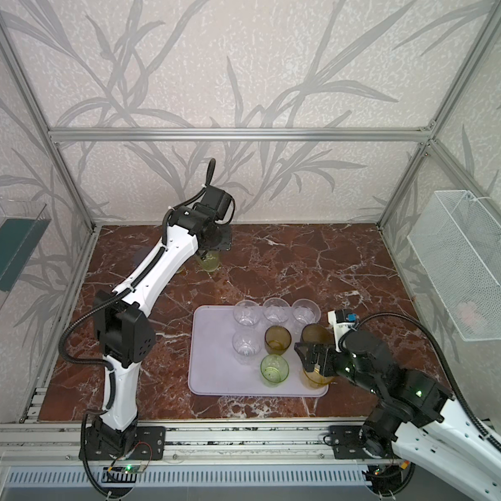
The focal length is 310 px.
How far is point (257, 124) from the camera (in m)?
0.970
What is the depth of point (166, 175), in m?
1.108
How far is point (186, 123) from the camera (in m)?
0.962
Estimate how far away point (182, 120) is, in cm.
95.5
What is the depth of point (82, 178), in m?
1.109
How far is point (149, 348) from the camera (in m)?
0.567
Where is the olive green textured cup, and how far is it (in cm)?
(277, 340), 90.6 cm
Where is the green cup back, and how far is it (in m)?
(273, 367), 0.865 m
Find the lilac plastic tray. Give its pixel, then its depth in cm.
(225, 355), 89.3 cm
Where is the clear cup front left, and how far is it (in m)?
(246, 312), 0.927 m
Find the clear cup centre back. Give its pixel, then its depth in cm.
(276, 310), 93.6 cm
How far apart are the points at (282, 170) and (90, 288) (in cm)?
78.8
